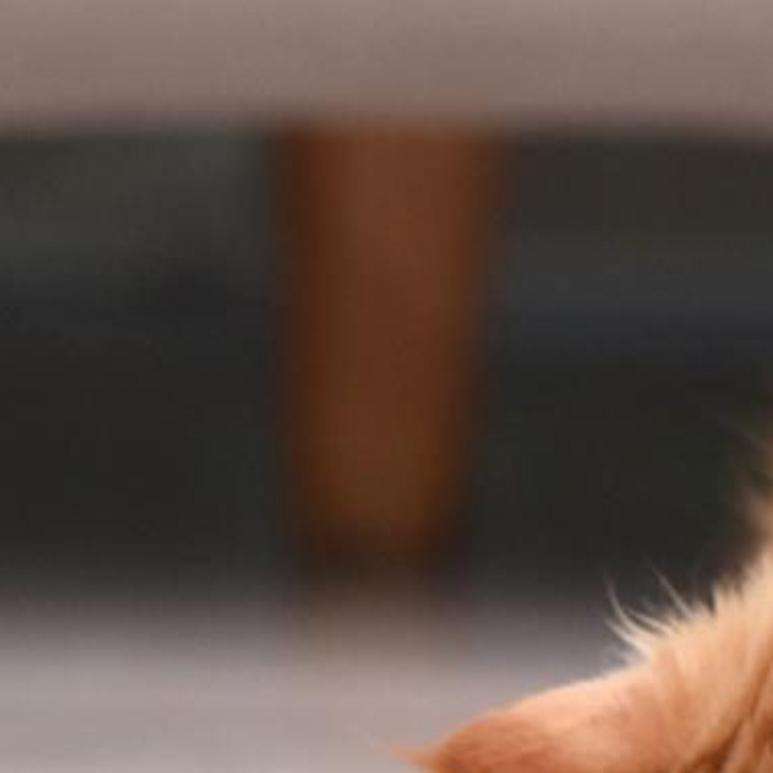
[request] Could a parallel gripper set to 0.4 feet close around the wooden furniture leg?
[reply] yes
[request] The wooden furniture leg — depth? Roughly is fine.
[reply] 5 feet
